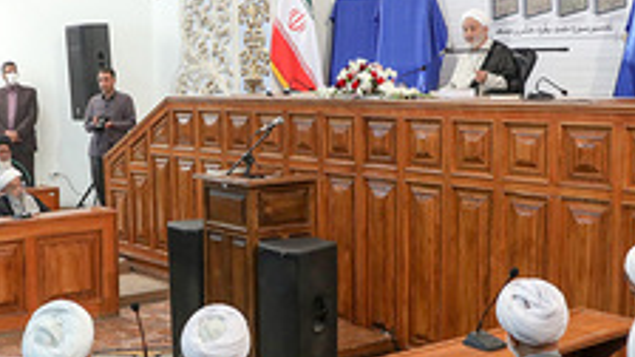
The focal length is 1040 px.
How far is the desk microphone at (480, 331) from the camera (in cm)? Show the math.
Edge pixels: (518, 268), (465, 346)
Actual size parallel to the image plane: about 36.1 cm
Size in the image = sqrt((518 - 465)^2 + (346 - 268)^2) = 94 px
Distance = focal length * actual size / size in the image = 1040 * 36.1 / 94 = 399.4 cm
